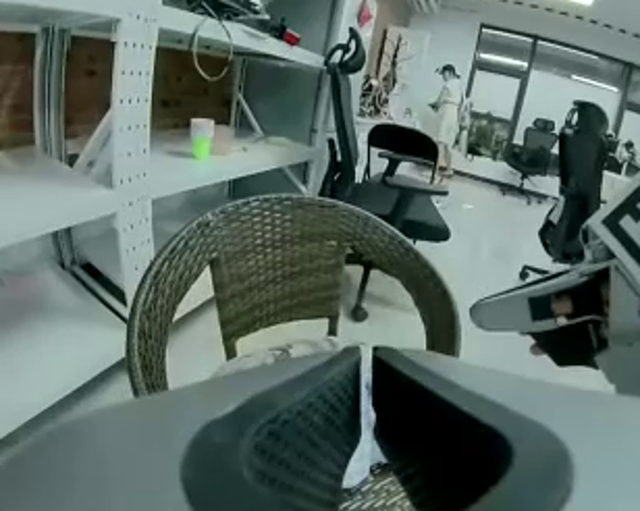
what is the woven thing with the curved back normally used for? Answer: sitting on
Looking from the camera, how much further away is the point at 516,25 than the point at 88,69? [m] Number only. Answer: 2.40
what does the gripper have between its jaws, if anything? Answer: something thin and whitish
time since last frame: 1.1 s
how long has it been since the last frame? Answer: it's been 1.1 s since the last frame.
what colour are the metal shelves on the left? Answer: the shelves are white.
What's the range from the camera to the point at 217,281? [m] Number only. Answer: 0.55
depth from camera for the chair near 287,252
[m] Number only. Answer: 0.63
